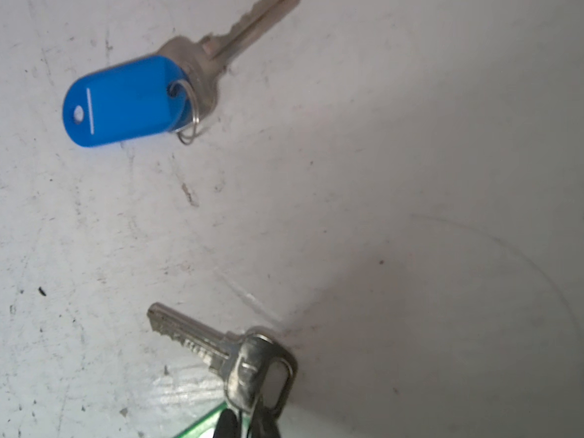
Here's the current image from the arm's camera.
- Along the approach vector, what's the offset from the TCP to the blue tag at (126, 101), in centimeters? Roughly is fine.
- 5 cm
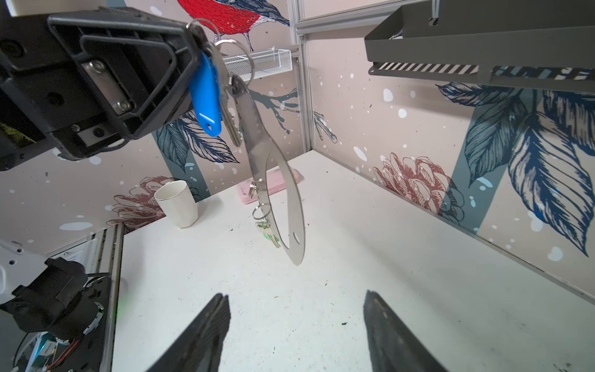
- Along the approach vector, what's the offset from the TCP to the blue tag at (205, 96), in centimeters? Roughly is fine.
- 6 cm
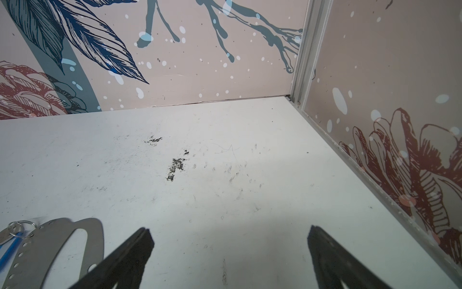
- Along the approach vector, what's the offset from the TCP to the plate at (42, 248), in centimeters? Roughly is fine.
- 5 cm
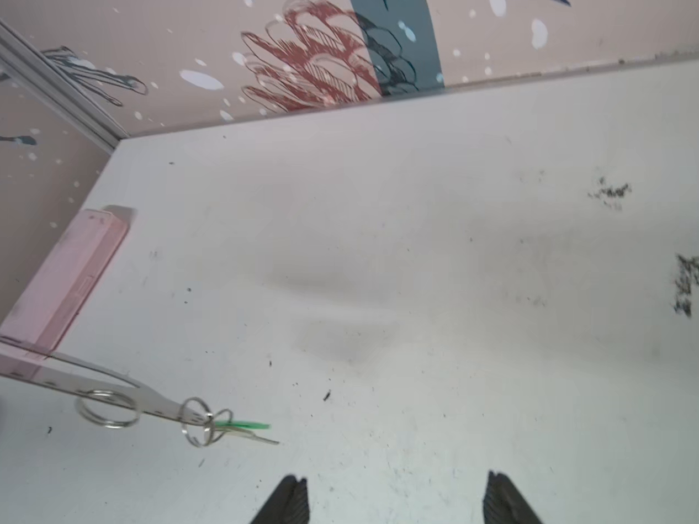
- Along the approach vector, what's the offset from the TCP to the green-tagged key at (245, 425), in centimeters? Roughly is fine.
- 19 cm
